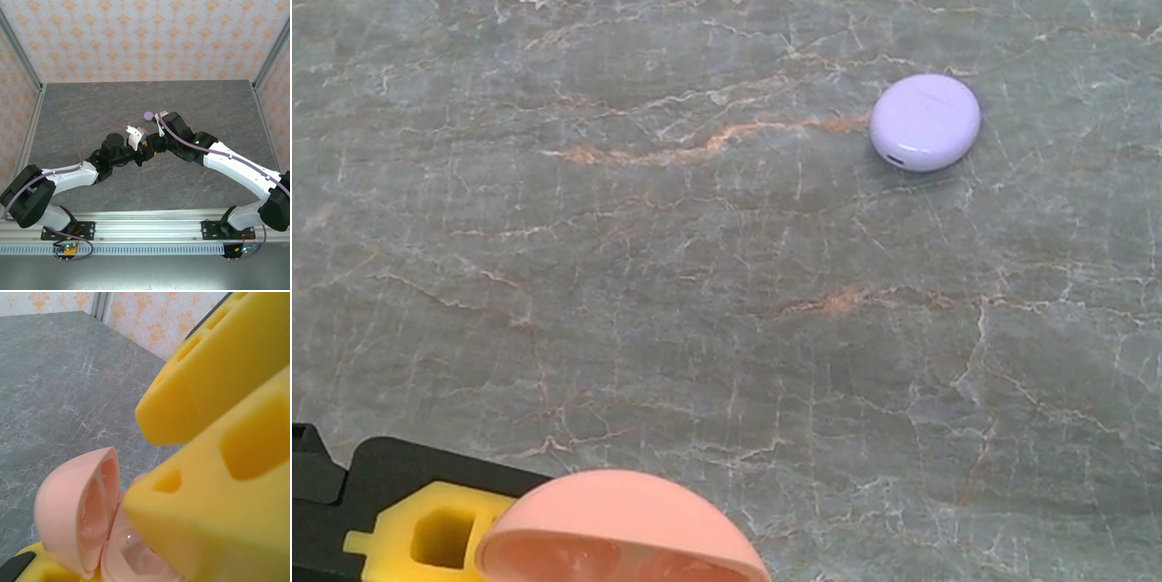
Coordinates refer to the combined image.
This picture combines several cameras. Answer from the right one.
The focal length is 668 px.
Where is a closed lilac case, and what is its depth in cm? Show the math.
Location: (924, 122)
Endpoints: (869, 123), (980, 123)
Span in pixels = 980 - 869 = 111 px
Physical span: about 4.9 cm
Depth = focal length * physical span / span in pixels = 668 * 4.9 / 111 = 29.5 cm
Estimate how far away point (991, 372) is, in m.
0.287
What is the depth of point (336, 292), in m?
0.376
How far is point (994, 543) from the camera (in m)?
0.264
